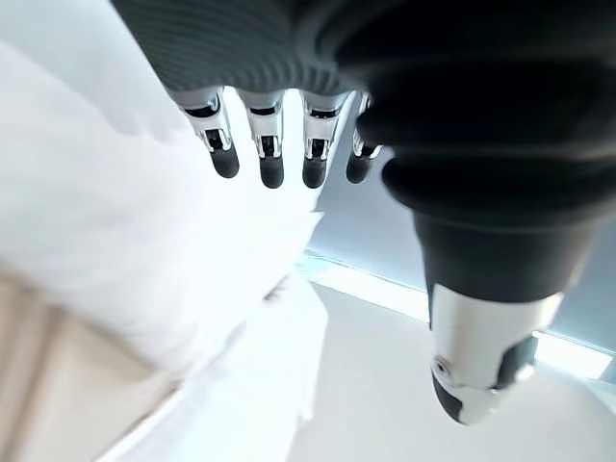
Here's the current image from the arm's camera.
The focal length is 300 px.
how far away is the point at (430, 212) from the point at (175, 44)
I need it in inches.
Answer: 3.0 in.
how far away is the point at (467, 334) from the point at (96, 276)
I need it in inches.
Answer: 11.6 in.
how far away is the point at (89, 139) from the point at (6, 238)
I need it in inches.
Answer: 3.3 in.
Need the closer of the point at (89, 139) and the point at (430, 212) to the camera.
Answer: The point at (430, 212).
